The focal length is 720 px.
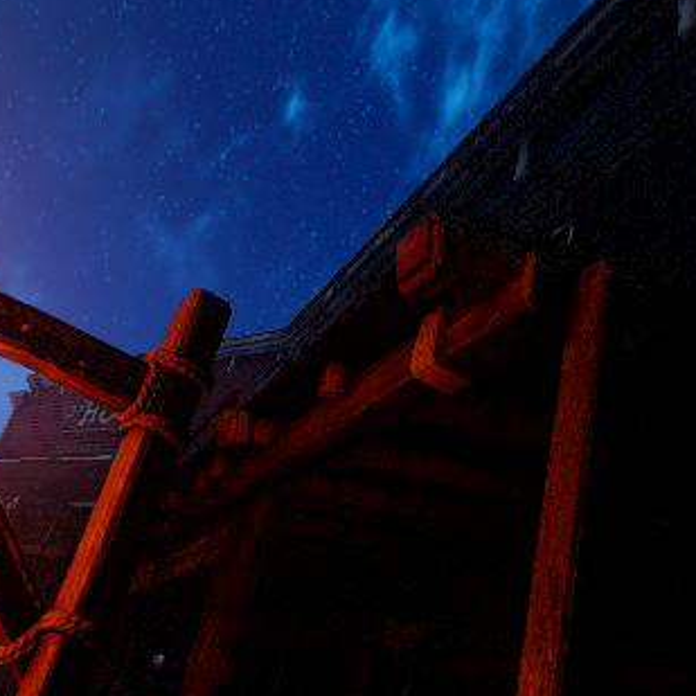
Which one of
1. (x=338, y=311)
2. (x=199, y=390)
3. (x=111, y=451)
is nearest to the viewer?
(x=199, y=390)

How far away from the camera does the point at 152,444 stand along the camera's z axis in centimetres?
210

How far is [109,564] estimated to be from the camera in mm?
1910

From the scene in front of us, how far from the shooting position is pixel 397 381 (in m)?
2.73

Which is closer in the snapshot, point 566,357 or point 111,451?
point 566,357

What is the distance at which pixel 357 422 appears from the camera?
3058 millimetres

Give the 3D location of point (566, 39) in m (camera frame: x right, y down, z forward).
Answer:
(1.98, -2.90, 7.61)

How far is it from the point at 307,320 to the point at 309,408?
864cm

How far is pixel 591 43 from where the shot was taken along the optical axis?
7398mm

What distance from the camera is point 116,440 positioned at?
23.1 m

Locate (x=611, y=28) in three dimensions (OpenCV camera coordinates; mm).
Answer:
(2236, -2802, 7176)

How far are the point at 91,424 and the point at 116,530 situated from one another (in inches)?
955

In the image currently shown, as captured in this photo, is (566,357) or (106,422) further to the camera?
(106,422)

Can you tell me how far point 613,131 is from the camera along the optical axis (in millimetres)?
6730

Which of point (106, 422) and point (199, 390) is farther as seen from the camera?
point (106, 422)

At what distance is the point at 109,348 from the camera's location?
6.96ft

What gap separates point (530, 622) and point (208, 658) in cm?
296

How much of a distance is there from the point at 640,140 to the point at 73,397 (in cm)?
2409

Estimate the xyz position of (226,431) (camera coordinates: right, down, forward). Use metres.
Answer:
(-0.67, 0.46, 3.80)

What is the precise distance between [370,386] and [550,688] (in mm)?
1453

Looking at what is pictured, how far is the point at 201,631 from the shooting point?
4315 mm

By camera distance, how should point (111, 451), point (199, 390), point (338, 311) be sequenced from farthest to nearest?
point (111, 451), point (338, 311), point (199, 390)

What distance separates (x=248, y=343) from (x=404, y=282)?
1964cm
